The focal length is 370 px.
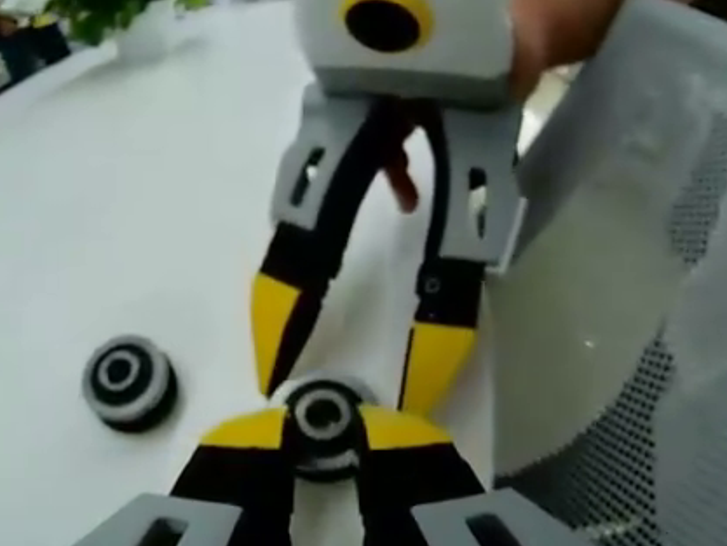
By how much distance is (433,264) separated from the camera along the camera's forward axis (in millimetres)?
126

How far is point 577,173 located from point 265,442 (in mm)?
216

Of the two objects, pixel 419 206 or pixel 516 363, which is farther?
pixel 419 206

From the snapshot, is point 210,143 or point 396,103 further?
point 210,143

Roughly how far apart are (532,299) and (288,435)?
18.5 cm

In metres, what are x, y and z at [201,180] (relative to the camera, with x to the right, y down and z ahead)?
(-0.124, -0.070, 0.259)

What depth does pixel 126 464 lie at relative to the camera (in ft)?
0.385

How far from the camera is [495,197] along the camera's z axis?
0.405ft

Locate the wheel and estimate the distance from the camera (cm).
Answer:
[325, 424], 12.7 cm

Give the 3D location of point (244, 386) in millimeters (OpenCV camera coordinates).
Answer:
(-51, 51, 153)

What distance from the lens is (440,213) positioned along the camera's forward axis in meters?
0.129

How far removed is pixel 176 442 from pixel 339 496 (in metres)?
0.069

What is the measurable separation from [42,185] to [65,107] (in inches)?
11.43

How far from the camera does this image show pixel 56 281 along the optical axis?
0.582 ft

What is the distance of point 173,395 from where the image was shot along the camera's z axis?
0.138m

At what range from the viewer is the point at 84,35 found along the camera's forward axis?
1.523 ft

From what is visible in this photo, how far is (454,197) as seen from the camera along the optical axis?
4.95 inches
